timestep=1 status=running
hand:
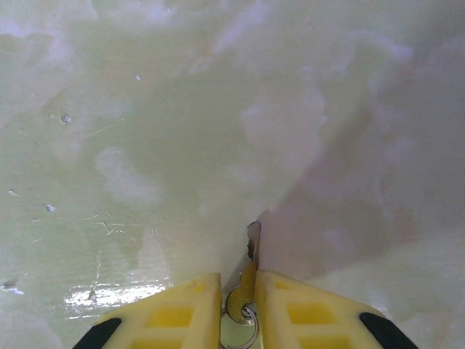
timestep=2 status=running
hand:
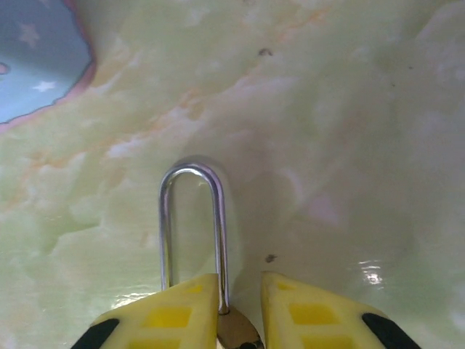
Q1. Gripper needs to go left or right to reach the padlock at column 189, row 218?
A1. left

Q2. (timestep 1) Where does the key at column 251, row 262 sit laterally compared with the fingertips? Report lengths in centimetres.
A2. right: 0.4 cm

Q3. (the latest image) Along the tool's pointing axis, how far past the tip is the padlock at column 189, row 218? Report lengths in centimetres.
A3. 2.0 cm

